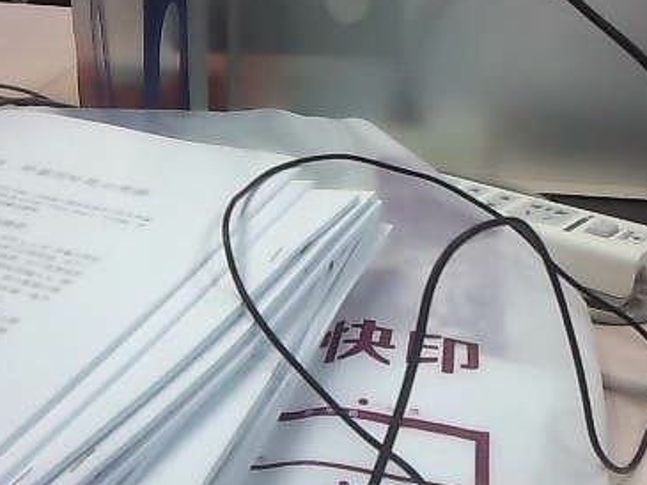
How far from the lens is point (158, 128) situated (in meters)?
0.50

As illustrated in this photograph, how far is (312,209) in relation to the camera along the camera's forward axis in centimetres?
38.3

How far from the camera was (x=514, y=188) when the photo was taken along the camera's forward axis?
64.8 centimetres

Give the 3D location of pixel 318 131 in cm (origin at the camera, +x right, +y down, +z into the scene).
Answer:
(-0.3, -6.7, 49.1)

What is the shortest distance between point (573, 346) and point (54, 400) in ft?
0.77

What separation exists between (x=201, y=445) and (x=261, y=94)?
44.7 centimetres

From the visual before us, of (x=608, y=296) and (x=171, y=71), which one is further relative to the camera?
(x=171, y=71)

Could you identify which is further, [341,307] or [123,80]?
[123,80]

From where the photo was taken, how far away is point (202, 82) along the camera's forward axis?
0.54m

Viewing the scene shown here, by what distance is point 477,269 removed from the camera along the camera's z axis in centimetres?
42.9

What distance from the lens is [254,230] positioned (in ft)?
1.18

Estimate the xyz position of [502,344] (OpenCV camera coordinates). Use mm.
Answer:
(86, 49, 380)

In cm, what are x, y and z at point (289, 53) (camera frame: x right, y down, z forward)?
(-2.6, -14.9, 64.6)

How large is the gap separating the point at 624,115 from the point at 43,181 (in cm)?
46.0

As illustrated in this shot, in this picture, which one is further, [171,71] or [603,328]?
[171,71]

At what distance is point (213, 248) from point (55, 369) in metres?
0.10

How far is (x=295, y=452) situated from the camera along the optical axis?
304mm

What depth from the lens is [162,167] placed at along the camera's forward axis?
42.2 centimetres

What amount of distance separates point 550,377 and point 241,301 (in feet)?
0.49

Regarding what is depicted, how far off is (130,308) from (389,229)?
0.546 feet

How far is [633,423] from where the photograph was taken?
376mm

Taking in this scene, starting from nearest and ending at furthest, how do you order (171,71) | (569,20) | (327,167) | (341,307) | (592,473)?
(592,473) < (341,307) < (327,167) < (171,71) < (569,20)

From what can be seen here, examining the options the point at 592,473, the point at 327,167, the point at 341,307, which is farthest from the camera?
the point at 327,167
